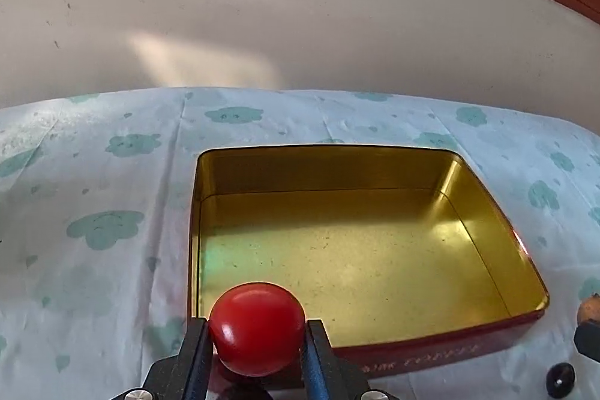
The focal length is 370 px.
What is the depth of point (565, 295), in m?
0.241
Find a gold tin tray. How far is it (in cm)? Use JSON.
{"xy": [394, 247], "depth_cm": 28.6}
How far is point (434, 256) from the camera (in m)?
0.279
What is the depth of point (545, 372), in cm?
19.8
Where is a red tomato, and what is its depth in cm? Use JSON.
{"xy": [257, 323], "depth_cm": 10.7}
